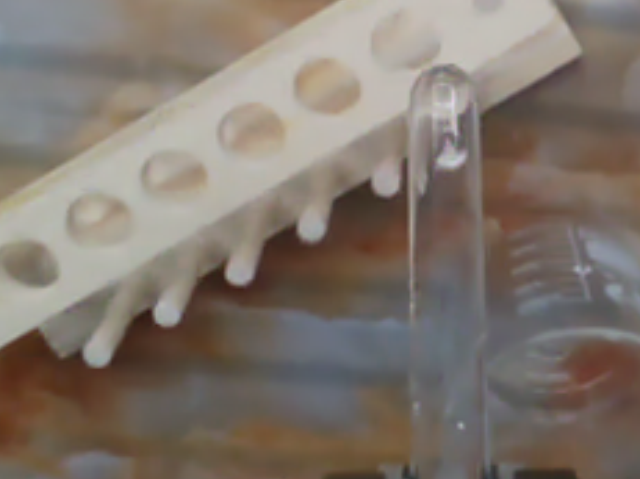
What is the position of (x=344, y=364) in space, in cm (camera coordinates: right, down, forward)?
(1.0, 5.0, 51.4)

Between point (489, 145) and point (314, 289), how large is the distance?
91mm

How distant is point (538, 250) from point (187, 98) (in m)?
0.144

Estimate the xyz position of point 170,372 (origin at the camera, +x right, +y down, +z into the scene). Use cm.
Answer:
(-5.9, 5.3, 52.2)

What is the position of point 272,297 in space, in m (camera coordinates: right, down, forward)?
(-0.018, 0.023, 0.507)

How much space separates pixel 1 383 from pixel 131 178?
0.160m

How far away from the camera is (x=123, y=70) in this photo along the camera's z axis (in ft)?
1.577

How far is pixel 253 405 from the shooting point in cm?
52.4

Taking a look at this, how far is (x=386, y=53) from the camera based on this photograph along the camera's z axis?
38.6 centimetres

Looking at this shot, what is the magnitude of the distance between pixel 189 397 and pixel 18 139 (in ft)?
0.406

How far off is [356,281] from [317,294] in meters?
0.017

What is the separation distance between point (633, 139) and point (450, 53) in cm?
12.1

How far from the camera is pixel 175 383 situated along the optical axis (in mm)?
524

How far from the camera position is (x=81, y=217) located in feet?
1.372

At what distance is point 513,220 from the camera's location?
485 mm

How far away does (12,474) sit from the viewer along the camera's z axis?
54.5 centimetres

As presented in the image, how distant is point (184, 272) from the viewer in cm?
44.1

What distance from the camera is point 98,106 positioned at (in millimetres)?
486
